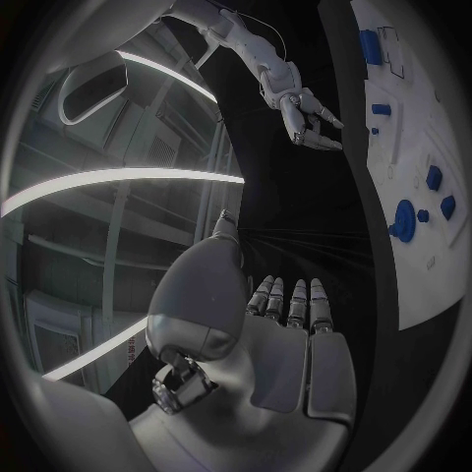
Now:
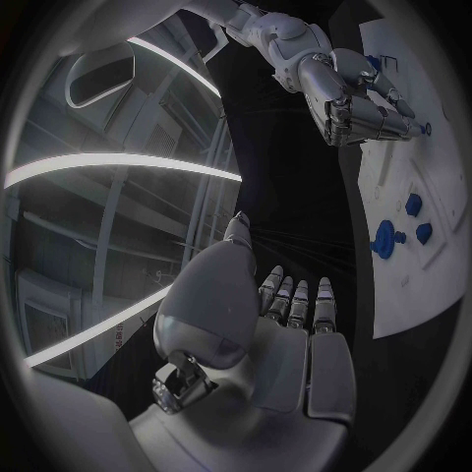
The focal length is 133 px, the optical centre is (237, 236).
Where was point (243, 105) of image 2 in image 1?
[239, 106]
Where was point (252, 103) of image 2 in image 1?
[248, 103]
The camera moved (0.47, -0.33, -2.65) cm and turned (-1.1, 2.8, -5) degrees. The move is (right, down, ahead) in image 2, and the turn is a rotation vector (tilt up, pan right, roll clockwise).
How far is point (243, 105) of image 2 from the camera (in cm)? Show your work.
Same point in image 1: (239, 106)
Lens distortion: small
Corrected for the turn = (239, 106) rotated by (1.1, -2.8, 5) degrees = (244, 102)
Disparity in y = 102 - 105 = -3 px, too small to triangulate
Depth by eye ≈ 134.7 cm
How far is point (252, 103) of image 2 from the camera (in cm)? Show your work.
Same point in image 1: (248, 103)
Lens distortion: small
Corrected for the turn = (248, 103) rotated by (1.1, -2.8, 5) degrees = (253, 100)
Disparity in y = 100 - 103 = -3 px, too small to triangulate
Depth by eye ≈ 125.9 cm
